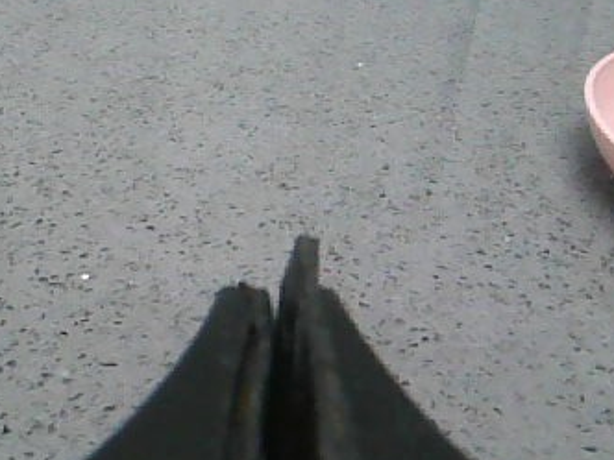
Seen from the camera, of pixel <196, 276> and pixel <117, 398> the further one is pixel <196, 276>.
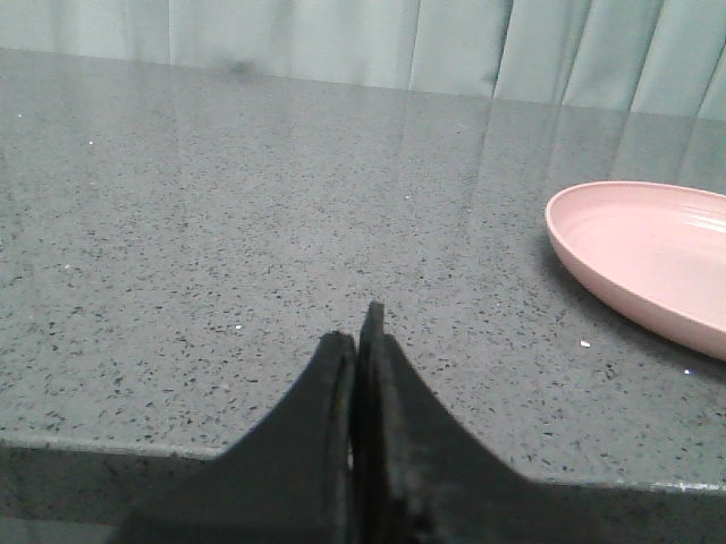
Seen from the camera, of pixel <523, 449> and pixel <558, 336> the further one is pixel <558, 336>.
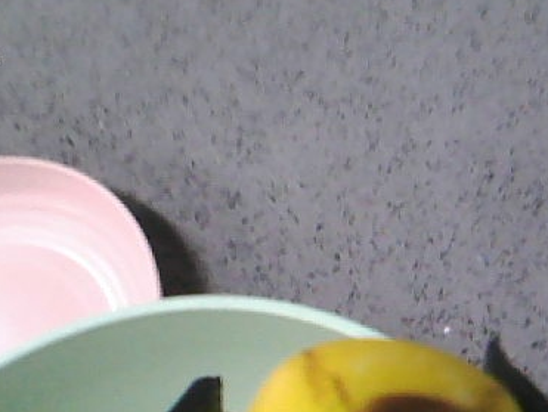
Seen from the camera, of pixel <192, 111> and pixel <435, 136> the further one is pixel <192, 111>.
